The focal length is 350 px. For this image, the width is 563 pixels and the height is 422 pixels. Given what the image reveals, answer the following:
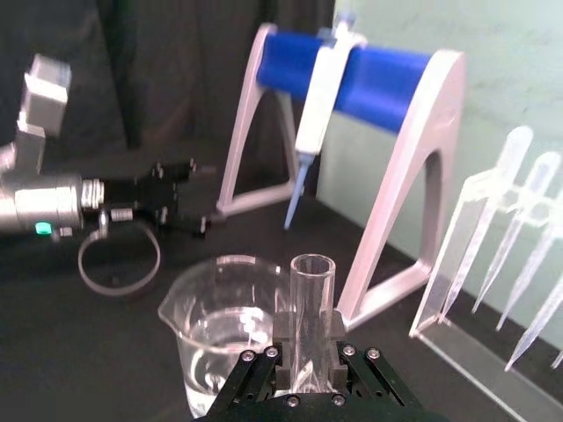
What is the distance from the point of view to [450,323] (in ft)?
1.253

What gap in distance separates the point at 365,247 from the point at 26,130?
0.311 metres

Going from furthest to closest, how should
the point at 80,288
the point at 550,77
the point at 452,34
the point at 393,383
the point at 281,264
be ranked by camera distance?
the point at 452,34 > the point at 550,77 > the point at 281,264 > the point at 80,288 > the point at 393,383

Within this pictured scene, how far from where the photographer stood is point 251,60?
1.607ft

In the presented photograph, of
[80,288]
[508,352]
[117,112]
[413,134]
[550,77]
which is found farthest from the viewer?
[117,112]

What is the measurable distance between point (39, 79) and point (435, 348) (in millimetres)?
429

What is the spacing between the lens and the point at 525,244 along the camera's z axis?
0.649m

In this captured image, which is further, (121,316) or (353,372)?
(121,316)

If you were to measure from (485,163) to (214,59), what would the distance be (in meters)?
0.613

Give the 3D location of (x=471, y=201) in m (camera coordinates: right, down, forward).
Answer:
(0.159, -0.008, 0.287)

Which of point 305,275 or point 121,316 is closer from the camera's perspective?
point 305,275

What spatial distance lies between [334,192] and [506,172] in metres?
0.777

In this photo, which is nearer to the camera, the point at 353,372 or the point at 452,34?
the point at 353,372

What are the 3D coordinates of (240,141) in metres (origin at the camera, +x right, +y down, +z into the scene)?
(-0.062, -0.108, 0.532)

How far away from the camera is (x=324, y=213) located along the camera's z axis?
60.6cm

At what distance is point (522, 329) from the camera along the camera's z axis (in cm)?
39.3

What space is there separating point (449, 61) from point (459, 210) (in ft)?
0.402

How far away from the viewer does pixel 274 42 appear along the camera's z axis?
17.97 inches

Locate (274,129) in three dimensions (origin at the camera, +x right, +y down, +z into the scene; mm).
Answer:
(-18, -220, 932)

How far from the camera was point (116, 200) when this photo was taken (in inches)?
14.44

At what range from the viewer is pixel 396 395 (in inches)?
4.63

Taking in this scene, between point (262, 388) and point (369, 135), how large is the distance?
2.702 ft

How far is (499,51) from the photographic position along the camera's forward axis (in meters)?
0.591
